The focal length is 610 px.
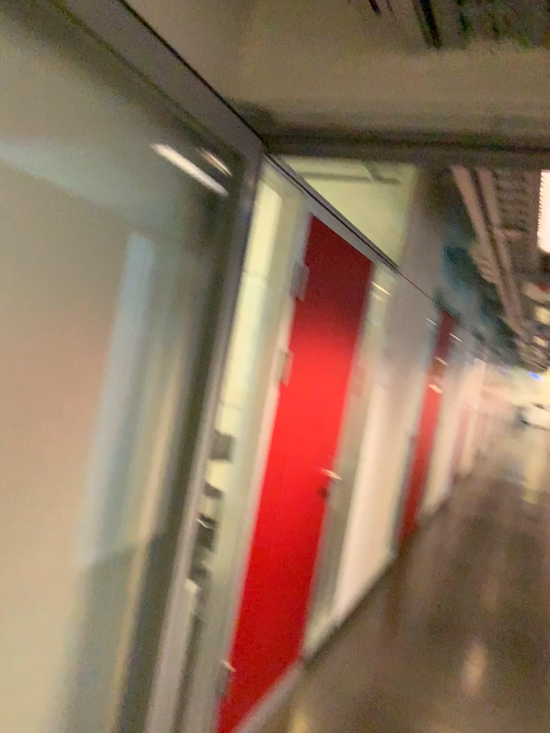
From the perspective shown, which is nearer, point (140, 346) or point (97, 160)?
point (97, 160)

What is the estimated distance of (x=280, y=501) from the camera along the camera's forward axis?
2629mm

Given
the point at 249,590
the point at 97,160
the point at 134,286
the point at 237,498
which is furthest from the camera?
the point at 249,590

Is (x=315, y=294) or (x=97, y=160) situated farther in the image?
(x=315, y=294)

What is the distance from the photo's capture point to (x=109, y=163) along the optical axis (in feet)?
3.87

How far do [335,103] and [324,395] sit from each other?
69.5 inches

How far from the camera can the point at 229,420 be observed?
6.75ft

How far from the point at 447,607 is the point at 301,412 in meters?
2.28

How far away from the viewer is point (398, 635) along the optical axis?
3543 mm

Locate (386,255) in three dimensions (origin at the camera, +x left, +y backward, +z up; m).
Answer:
(-0.66, -3.57, 0.61)

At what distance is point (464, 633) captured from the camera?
12.3ft

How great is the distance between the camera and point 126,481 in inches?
58.2

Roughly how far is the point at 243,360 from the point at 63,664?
1.03 m

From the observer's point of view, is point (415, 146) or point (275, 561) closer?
point (415, 146)

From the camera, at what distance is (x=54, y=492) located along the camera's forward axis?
1.21m

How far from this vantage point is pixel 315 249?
247cm

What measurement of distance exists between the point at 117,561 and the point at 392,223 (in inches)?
107

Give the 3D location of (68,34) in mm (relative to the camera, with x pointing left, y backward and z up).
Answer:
(346, -1026, 546)

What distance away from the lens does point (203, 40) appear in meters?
1.41

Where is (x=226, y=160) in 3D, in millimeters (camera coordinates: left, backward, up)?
(108, -1376, 448)

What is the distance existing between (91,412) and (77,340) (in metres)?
0.16

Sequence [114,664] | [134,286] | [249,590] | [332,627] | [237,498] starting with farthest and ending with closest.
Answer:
[332,627], [249,590], [237,498], [114,664], [134,286]

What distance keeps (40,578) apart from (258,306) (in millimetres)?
1118
